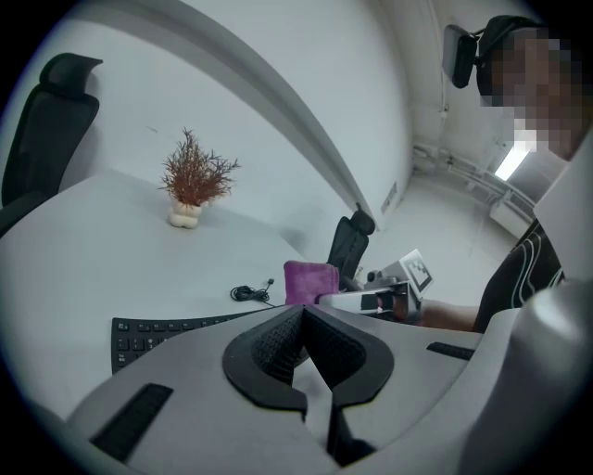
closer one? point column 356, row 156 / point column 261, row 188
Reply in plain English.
Point column 261, row 188 is closer to the camera.

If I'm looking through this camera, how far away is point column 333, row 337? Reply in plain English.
It's 7.0 cm away.

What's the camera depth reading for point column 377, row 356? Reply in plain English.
Around 4.1 cm.

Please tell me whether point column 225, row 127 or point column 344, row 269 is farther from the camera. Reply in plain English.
Point column 344, row 269 is further.

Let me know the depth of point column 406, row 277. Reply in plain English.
Approximately 16.7 cm.

